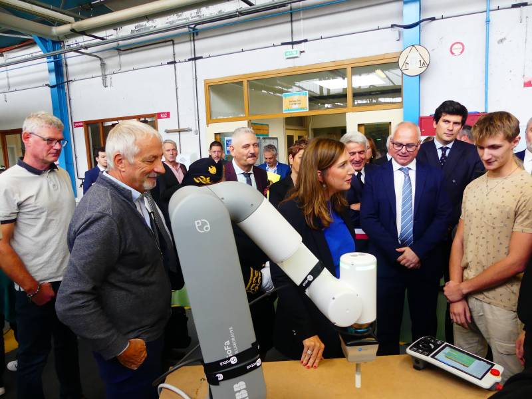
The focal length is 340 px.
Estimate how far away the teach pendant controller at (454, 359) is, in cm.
93.5
